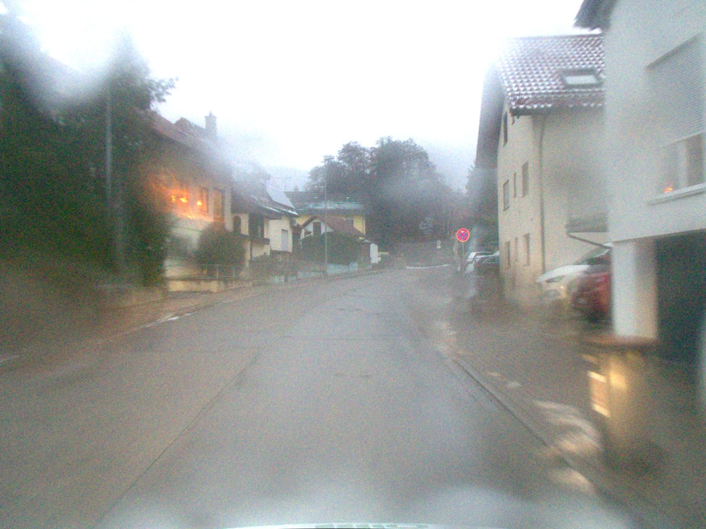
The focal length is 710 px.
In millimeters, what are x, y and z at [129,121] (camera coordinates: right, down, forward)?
(-6569, -4037, 20802)

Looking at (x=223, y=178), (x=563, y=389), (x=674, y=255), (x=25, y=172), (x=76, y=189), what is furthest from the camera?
(x=223, y=178)

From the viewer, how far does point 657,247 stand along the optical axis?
1331 cm

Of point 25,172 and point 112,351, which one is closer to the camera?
point 112,351

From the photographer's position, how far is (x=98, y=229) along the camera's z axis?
65.9 feet

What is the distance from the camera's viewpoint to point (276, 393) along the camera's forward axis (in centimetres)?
886

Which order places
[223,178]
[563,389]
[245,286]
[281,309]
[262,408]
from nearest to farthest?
[262,408] → [563,389] → [281,309] → [245,286] → [223,178]

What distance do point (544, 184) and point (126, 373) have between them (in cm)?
1852

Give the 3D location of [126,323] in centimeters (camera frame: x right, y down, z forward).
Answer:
(-520, 130, 1626)

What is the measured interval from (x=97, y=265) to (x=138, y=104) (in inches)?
229

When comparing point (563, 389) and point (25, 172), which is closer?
point (563, 389)

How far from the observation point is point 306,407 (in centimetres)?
757

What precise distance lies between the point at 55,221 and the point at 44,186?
107 cm

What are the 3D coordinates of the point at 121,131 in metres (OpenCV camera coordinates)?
(-7.12, -3.89, 21.66)

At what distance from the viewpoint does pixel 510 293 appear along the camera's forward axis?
2504cm

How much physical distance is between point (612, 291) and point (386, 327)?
5165 mm

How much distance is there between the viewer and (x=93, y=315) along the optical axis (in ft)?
58.6

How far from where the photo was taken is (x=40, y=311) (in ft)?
60.2

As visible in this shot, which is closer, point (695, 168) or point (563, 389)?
point (563, 389)

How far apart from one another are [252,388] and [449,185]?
1046 inches

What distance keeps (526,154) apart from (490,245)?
7842mm

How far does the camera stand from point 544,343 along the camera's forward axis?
1306 centimetres

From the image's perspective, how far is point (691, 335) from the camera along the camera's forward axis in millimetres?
12209
